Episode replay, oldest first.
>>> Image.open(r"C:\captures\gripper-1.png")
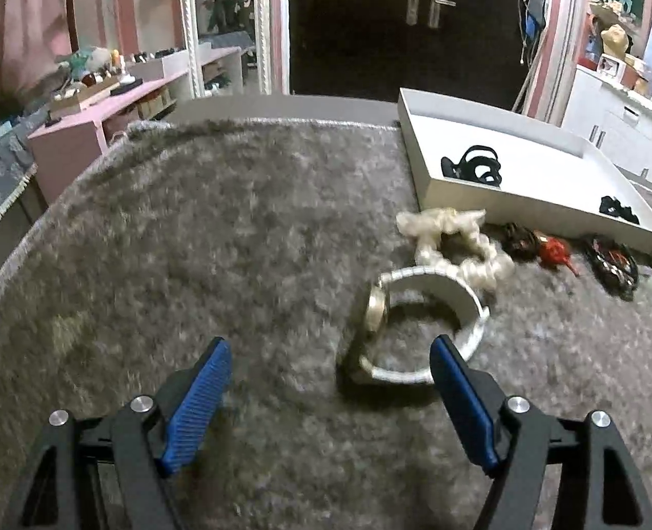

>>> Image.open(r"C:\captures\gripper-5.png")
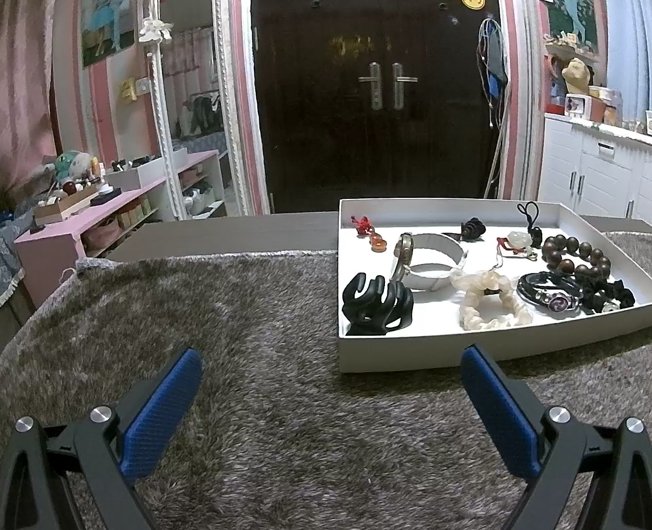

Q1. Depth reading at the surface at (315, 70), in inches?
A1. about 58.4 inches

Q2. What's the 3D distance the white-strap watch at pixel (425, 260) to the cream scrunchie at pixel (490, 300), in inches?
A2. about 3.3 inches

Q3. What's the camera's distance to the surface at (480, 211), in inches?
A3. about 14.7 inches

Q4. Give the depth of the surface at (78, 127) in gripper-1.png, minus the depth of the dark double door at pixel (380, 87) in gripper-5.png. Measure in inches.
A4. -29.9 inches

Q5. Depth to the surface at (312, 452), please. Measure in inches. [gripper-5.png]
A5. about 5.9 inches

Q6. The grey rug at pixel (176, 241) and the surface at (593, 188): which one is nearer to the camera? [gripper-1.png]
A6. the grey rug at pixel (176, 241)

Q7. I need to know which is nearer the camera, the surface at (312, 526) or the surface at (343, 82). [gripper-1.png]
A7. the surface at (312, 526)

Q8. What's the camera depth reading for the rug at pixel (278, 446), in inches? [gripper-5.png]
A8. about 6.0 inches

